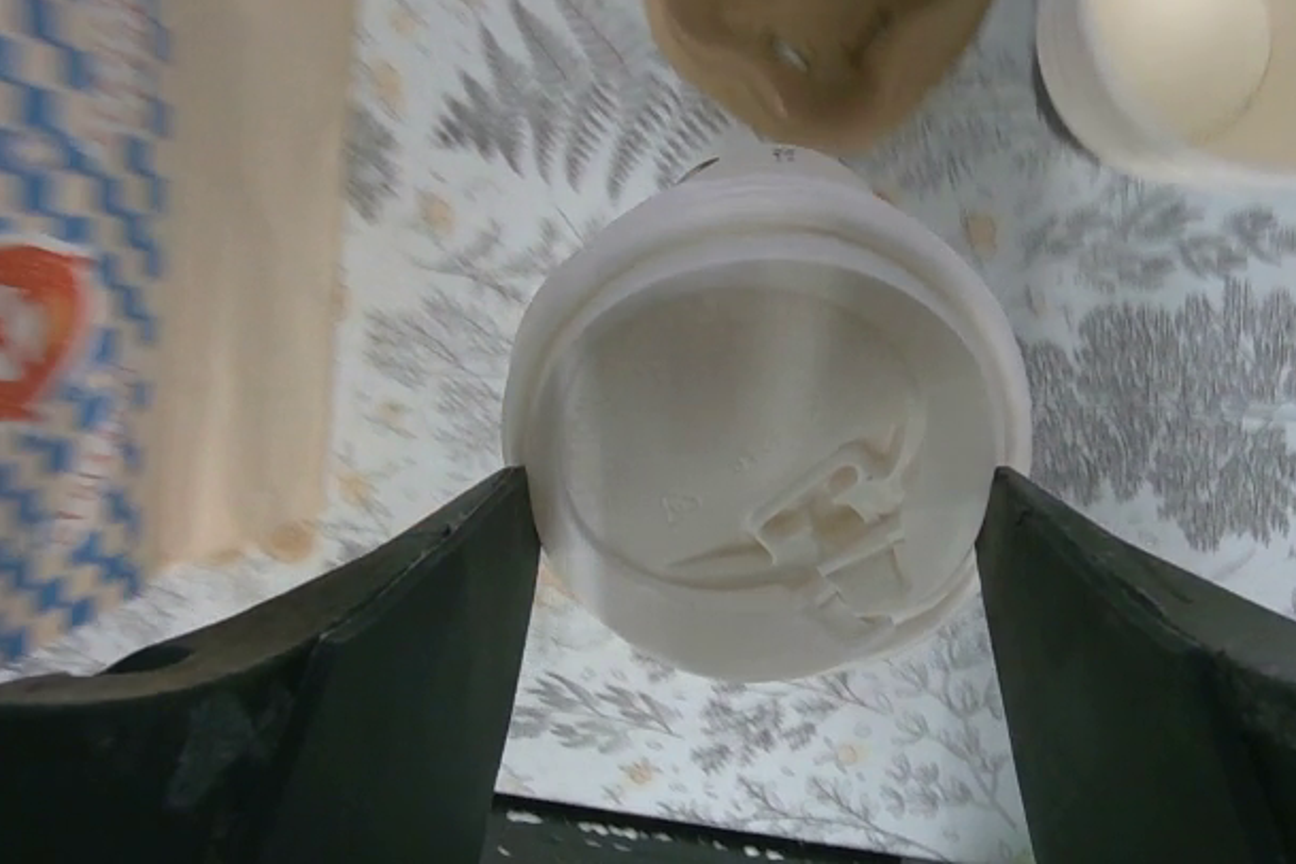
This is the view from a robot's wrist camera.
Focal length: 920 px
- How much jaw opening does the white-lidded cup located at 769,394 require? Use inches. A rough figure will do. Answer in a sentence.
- The white-lidded cup located at 769,394 is approximately 3 in in width.
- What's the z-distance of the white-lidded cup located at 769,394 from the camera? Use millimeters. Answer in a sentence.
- From the viewpoint of this photo, the white-lidded cup located at 769,394 is 140 mm away.
